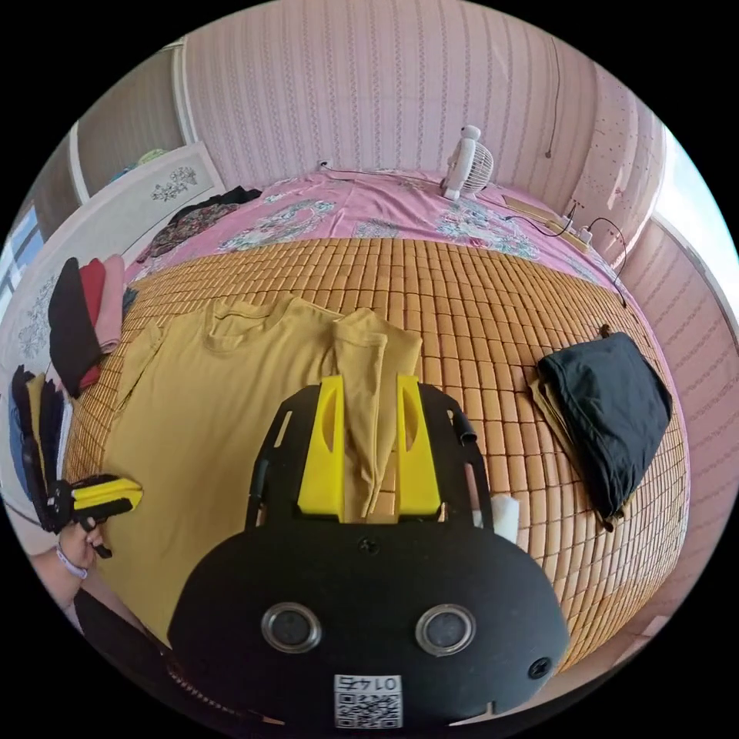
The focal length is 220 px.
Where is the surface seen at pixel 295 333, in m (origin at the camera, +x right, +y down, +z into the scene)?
(-0.103, -0.060, 0.280)

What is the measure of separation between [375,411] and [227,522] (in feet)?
0.66

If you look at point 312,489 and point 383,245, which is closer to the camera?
point 312,489

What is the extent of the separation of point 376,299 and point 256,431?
238 millimetres

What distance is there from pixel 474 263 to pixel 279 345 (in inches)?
15.05

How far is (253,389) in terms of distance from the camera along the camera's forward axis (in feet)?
0.80

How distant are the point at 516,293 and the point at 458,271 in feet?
0.37

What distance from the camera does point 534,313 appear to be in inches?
11.35

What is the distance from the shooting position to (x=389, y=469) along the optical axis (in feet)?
0.63

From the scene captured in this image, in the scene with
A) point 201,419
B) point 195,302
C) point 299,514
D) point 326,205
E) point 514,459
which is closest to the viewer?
point 299,514

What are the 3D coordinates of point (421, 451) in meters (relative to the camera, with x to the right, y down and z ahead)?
(0.018, 0.027, 0.074)

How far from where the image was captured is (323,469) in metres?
0.07

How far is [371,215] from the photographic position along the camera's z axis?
0.48 metres

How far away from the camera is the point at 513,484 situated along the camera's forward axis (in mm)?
174

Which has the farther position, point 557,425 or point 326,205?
point 326,205

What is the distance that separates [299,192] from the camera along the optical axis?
69.3 cm

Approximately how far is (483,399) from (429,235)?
39.6 cm

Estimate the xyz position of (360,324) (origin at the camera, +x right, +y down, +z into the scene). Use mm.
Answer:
(-14, -71, 282)

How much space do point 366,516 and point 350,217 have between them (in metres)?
0.63

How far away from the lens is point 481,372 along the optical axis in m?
0.24

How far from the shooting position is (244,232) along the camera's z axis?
1.661ft

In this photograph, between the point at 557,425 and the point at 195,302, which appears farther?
the point at 195,302

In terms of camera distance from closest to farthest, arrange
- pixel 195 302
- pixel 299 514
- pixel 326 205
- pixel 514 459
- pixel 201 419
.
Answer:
pixel 299 514
pixel 514 459
pixel 201 419
pixel 195 302
pixel 326 205
